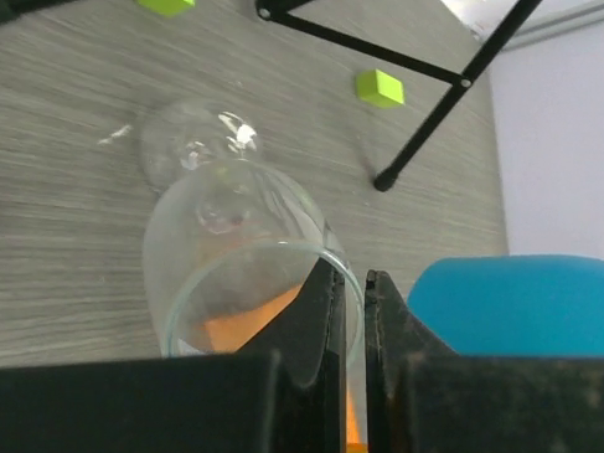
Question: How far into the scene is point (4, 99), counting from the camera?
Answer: 26.7cm.

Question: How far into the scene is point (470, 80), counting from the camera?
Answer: 38.5cm.

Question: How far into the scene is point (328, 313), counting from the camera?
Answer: 10.4cm.

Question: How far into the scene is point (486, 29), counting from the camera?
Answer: 85.6cm.

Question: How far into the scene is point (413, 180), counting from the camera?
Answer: 58.9cm.

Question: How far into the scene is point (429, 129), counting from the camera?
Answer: 44.1cm.

